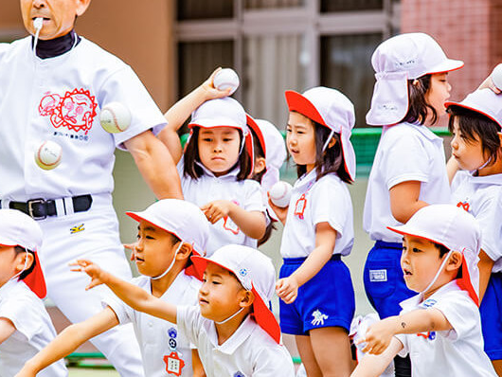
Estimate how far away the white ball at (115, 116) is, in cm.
990.6
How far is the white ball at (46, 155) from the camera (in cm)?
980.5
